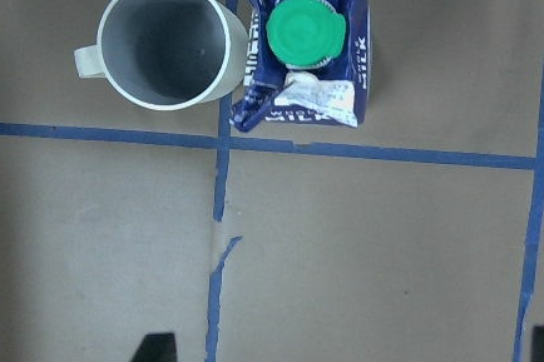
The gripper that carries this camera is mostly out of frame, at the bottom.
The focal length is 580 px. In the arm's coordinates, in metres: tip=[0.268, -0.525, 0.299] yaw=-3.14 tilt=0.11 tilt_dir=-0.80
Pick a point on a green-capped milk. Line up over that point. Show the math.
Green-capped milk: pixel (305, 49)
Where the gripper would land: (352, 199)
Offset right in the image ≈ -0.019 m
Offset up in the image ≈ 0.093 m
Image right, in the arm's axes = (cos(yaw), sin(yaw)) = (cos(-3.14), sin(-3.14)) = (-1.000, -0.002)
Image up, in the arm's axes = (-sin(yaw), cos(yaw)) = (0.002, -1.000)
Move = offset right × image right + offset up × image up = -0.019 × (-1.000, -0.002) + 0.093 × (0.002, -1.000) = (0.019, -0.093) m
Goal = tip + move = (0.268, -0.525) + (0.019, -0.093) = (0.287, -0.618) m
Length of the move = √(0.019² + (-0.093)²) = 0.095 m
Lined up to begin with (within 0.02 m)? 0.095 ≥ 0.02, so no
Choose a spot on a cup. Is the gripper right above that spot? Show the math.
Cup: pixel (167, 41)
Where the gripper would land: (352, 199)
Offset right in the image ≈ -0.141 m
Offset up in the image ≈ 0.125 m
Image right, in the arm's axes = (cos(yaw), sin(yaw)) = (cos(-3.14), sin(-3.14)) = (-1.000, -0.002)
Image up, in the arm's axes = (-sin(yaw), cos(yaw)) = (0.002, -1.000)
Move = offset right × image right + offset up × image up = -0.141 × (-1.000, -0.002) + 0.125 × (0.002, -1.000) = (0.141, -0.125) m
Goal = tip + move = (0.268, -0.525) + (0.141, -0.125) = (0.409, -0.650) m
Length of the move = √(0.141² + (-0.125)²) = 0.188 m
Lined up (within 0.02 m)? 0.188 ≥ 0.02, so no
